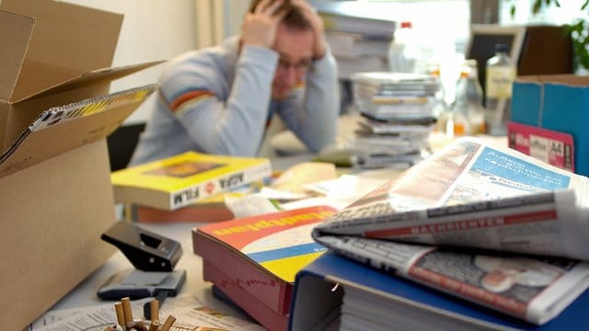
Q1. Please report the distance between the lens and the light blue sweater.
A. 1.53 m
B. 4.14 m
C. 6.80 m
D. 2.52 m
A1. D

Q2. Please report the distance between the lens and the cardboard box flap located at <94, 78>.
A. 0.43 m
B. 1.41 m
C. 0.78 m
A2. B

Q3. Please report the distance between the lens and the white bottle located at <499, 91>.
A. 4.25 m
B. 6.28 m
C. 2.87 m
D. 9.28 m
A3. C

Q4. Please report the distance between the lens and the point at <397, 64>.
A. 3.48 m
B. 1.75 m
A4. A

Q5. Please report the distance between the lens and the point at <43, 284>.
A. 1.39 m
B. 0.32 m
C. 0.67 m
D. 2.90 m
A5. A

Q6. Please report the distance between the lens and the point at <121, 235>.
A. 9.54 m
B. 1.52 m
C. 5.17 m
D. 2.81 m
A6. B

